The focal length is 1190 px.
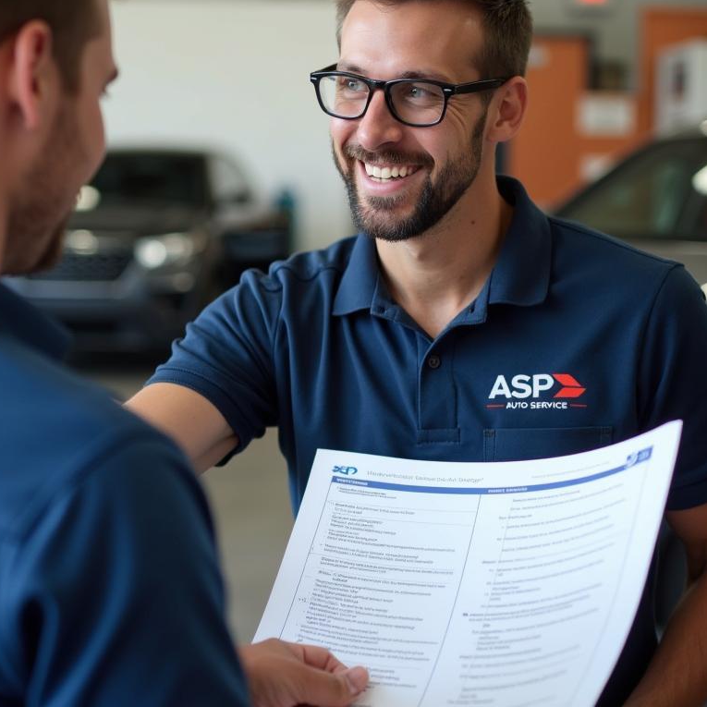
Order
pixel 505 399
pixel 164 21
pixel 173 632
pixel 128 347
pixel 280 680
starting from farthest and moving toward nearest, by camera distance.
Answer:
pixel 164 21 > pixel 128 347 > pixel 505 399 > pixel 280 680 > pixel 173 632

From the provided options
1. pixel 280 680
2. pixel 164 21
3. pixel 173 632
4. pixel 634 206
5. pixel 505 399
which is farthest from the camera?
pixel 164 21

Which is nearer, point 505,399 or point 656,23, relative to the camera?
point 505,399

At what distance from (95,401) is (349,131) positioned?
0.95 metres

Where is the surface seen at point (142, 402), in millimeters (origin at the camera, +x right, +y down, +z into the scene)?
(-275, 64, 1555)

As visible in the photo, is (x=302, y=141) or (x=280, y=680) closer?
(x=280, y=680)

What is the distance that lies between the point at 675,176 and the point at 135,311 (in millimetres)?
3788

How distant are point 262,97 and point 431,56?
1069 cm

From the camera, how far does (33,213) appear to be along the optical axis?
2.77 feet

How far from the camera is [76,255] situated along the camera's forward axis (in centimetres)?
712

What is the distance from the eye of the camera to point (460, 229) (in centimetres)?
167

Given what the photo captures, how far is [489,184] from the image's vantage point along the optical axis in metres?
1.72

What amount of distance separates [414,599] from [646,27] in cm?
1333

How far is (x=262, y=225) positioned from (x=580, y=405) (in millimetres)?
7204

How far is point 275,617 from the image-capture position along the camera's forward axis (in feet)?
4.22

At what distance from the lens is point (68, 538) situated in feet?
2.25

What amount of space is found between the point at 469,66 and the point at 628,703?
84cm

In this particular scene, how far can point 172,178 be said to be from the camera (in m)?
8.29

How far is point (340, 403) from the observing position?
160 cm

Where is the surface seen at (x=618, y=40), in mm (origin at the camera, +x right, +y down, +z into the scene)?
(3084, -3644, 13857)

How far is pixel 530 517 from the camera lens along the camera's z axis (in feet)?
4.08

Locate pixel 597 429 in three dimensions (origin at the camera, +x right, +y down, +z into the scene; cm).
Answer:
(31, 10, 153)

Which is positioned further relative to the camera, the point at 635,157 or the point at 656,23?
the point at 656,23
